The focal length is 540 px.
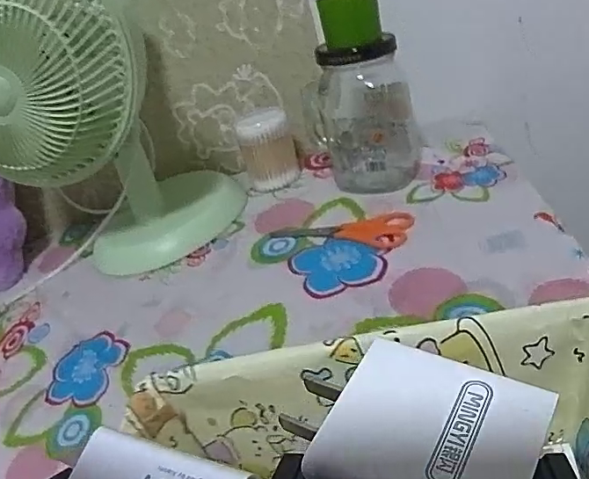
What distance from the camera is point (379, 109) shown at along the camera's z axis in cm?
46.6

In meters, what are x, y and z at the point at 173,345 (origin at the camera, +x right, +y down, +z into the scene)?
(-0.092, 0.076, 0.394)

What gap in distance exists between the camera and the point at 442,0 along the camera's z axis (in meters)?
0.545

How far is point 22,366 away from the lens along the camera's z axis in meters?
0.438

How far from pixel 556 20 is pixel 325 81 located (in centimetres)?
30.0

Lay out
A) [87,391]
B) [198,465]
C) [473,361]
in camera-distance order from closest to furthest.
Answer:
[198,465]
[473,361]
[87,391]

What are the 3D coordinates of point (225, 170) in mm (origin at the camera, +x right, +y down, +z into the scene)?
(-85, -84, 649)

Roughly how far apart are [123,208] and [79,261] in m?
0.075

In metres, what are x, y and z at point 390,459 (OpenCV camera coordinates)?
(0.018, 0.043, 0.099)

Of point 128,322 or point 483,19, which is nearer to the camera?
point 128,322

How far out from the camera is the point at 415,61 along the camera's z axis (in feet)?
1.905

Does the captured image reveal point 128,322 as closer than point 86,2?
No

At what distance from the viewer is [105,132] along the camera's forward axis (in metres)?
0.416

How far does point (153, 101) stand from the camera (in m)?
0.604

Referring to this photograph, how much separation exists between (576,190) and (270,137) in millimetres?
412

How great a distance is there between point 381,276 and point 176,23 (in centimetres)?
37.6

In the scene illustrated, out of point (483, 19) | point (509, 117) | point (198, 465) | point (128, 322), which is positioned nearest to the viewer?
point (198, 465)

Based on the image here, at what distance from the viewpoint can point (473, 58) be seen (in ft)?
1.888

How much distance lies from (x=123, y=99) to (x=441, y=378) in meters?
0.362

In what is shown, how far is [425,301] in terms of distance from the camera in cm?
35.5

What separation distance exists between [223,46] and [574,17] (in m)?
0.399

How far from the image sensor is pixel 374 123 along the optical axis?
1.540ft

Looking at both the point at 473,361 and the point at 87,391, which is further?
the point at 87,391
